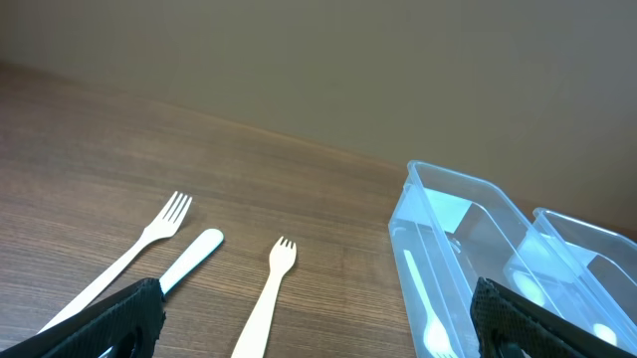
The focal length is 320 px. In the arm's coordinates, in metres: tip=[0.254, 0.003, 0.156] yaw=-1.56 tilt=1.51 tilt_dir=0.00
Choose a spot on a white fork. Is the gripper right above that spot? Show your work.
White fork: at (162, 228)
Where the gripper would land: below the image
Gap right in the image ≈ -0.116 m
Gap up in the image ≈ 0.193 m
Image right, in the arm's axes = (cos(yaw), sin(yaw)) = (cos(-1.56), sin(-1.56)) = (0.011, -1.000)
Image up, in the arm's axes = (-sin(yaw), cos(yaw)) = (1.000, 0.011)
Move = gap right * image right + gap up * image up = -0.116 * (0.011, -1.000) + 0.193 * (1.000, 0.011) = (0.192, 0.118) m
Goal = tip + move = (0.254, 0.003) + (0.192, 0.118) = (0.446, 0.121) m
Length of the move = sqrt(0.192^2 + 0.118^2) = 0.225 m
Lined up (within 0.02 m)? 0.225 >= 0.02, so no
